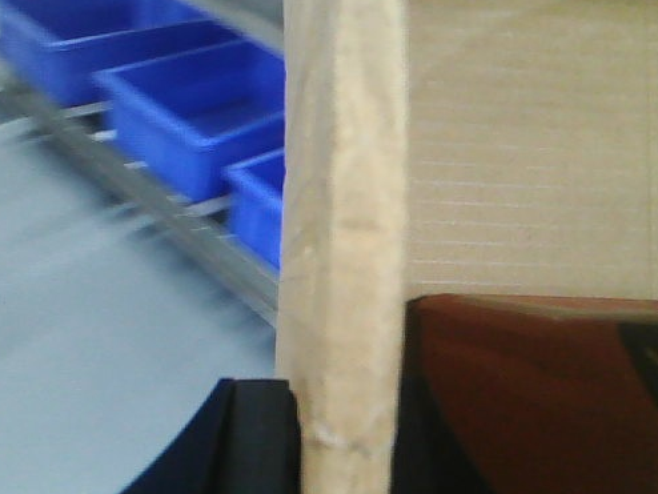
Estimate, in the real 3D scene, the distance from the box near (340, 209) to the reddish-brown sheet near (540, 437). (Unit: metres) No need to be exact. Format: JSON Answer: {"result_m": 0.07}
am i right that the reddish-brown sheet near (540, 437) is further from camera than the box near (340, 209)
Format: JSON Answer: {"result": true}
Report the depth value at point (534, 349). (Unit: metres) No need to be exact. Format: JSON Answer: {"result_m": 0.13}
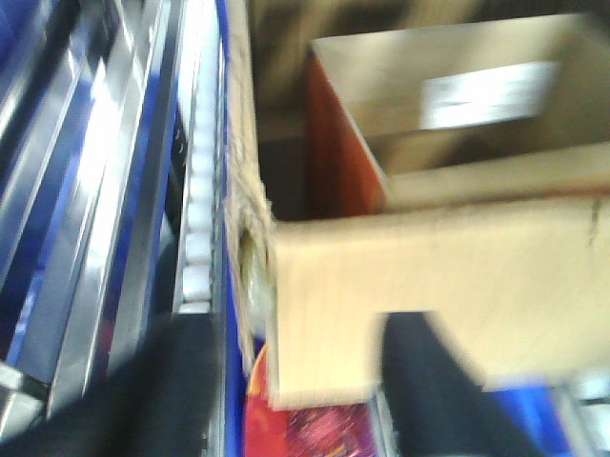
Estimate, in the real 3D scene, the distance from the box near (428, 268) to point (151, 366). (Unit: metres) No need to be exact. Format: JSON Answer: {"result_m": 0.12}
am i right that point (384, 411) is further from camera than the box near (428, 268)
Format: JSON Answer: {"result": true}
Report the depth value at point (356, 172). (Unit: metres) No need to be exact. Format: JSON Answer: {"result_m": 0.26}
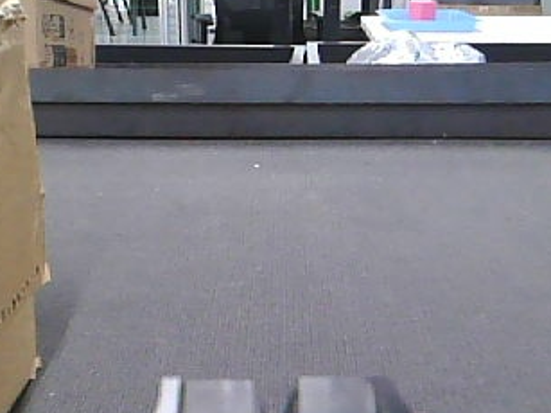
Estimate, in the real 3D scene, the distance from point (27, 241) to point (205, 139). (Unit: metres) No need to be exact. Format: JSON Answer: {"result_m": 0.48}
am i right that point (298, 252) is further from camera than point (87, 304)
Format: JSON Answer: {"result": true}
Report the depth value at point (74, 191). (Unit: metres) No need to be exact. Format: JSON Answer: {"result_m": 0.84}
